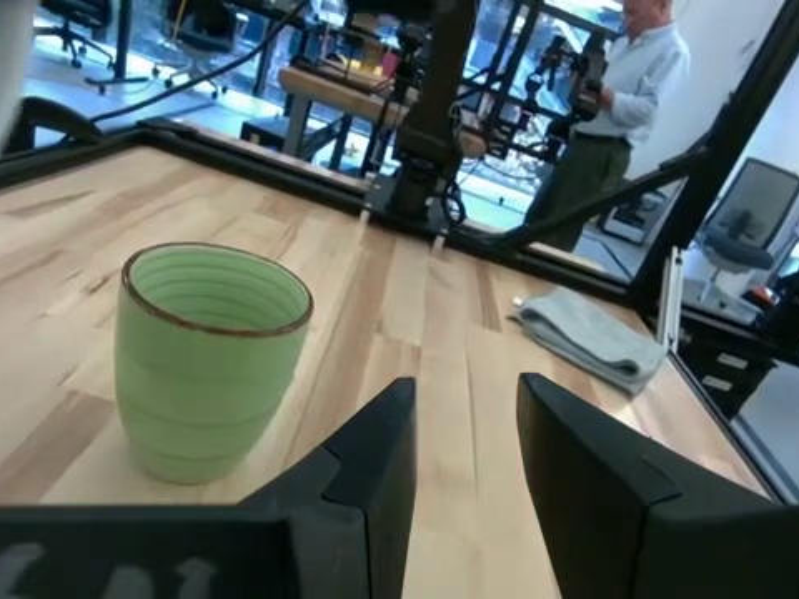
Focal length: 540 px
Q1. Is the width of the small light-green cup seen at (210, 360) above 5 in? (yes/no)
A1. No

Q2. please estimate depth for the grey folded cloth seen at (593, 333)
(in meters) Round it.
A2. Maybe 0.60 m.

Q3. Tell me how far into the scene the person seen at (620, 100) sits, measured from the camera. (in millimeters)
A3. It's roughly 2003 mm from the lens.

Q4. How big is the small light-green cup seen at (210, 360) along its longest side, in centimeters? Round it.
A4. About 12 cm, I think.

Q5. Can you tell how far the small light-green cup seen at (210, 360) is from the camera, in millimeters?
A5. It's about 230 mm away.

